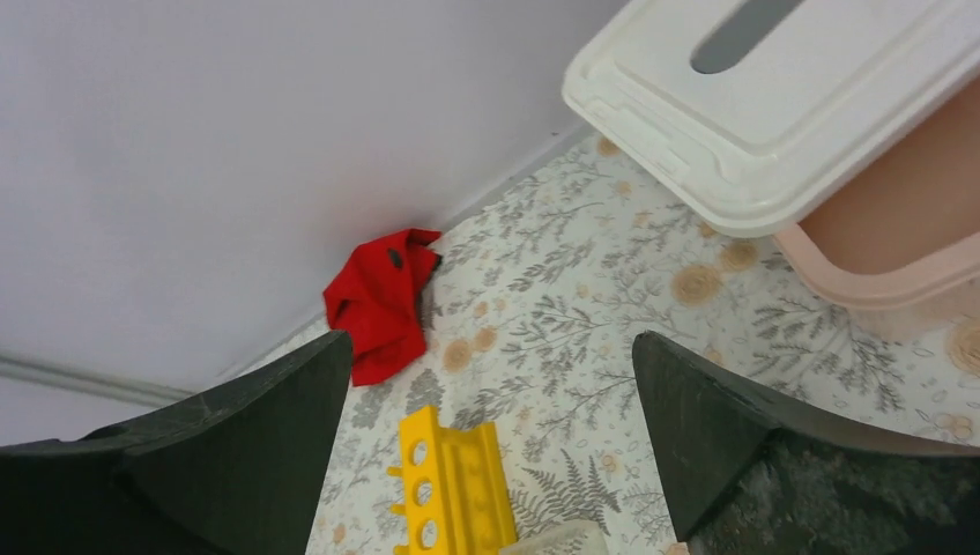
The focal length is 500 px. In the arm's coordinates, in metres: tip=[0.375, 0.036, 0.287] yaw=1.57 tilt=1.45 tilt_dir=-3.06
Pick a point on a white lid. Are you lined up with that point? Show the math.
White lid: at (754, 135)
Going straight down, the gripper lands at: (745, 480)
Gap right in the image ≈ 0.082 m
Gap up in the image ≈ 0.138 m
Image right, in the arm's axes = (cos(yaw), sin(yaw)) = (cos(1.57), sin(1.57)) = (0.001, 1.000)
Image up, in the arm's axes = (-sin(yaw), cos(yaw)) = (-1.000, 0.001)
Move = gap right × image right + gap up × image up = 0.082 × (0.001, 1.000) + 0.138 × (-1.000, 0.001) = (-0.138, 0.082) m
New position = tip + move = (0.375, 0.036) + (-0.138, 0.082) = (0.237, 0.118) m
Length of the move = √((-0.138)² + 0.082²) = 0.161 m
Lined up (within 0.02 m)? 0.161 ≥ 0.02, so no
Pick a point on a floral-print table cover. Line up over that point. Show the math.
Floral-print table cover: at (586, 263)
Going straight down, the gripper lands at: (745, 480)
Gap right in the image ≈ -0.096 m
Gap up in the image ≈ 0.216 m
Image right, in the arm's axes = (cos(yaw), sin(yaw)) = (cos(1.57), sin(1.57)) = (0.001, 1.000)
Image up, in the arm's axes = (-sin(yaw), cos(yaw)) = (-1.000, 0.001)
Move = gap right × image right + gap up × image up = -0.096 × (0.001, 1.000) + 0.216 × (-1.000, 0.001) = (-0.216, -0.096) m
New position = tip + move = (0.375, 0.036) + (-0.216, -0.096) = (0.159, -0.060) m
Length of the move = √((-0.216)² + (-0.096)²) = 0.236 m
Lined up before the move (within 0.02 m)? 0.236 ≥ 0.02, so no
